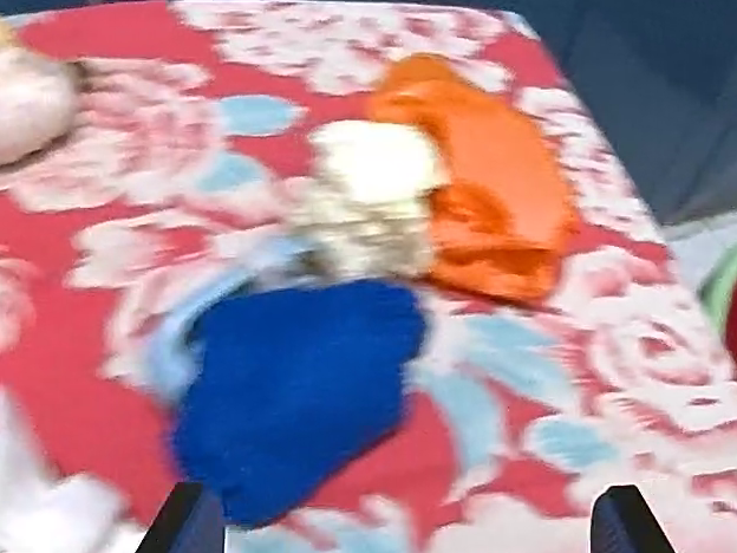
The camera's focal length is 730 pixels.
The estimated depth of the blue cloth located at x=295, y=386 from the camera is 20.2 centimetres.
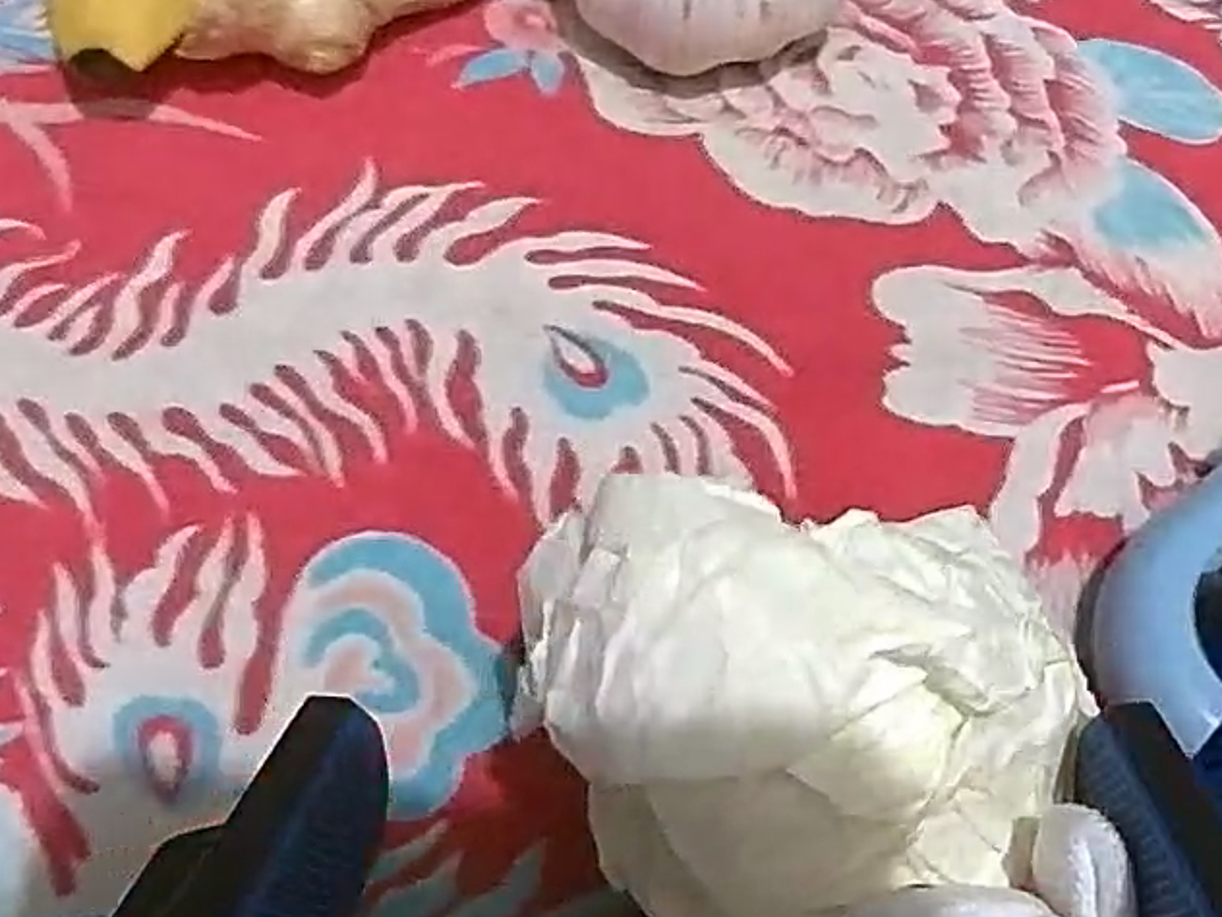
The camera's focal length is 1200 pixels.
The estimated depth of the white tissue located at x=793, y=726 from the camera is 10.5 centimetres.
